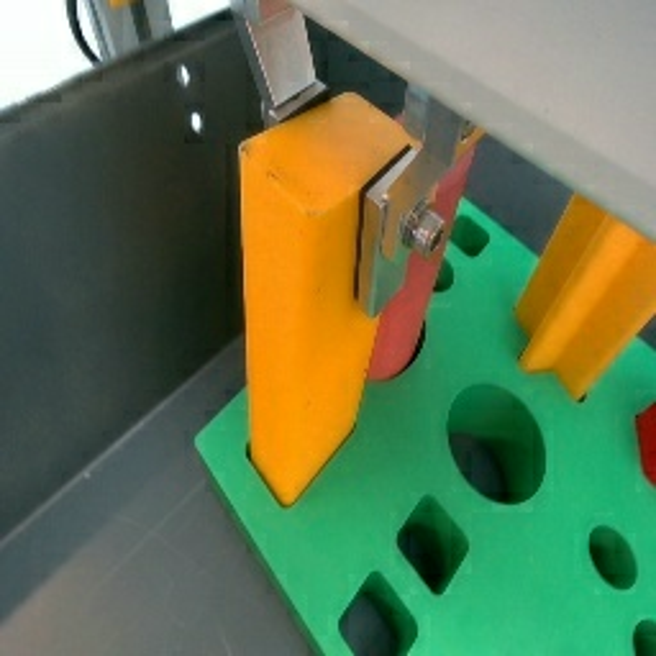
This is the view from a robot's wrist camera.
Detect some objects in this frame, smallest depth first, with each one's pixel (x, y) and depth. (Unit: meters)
- green board with holes: [472, 506]; 0.194 m
- red block: [398, 331]; 0.197 m
- red block: [647, 421]; 0.210 m

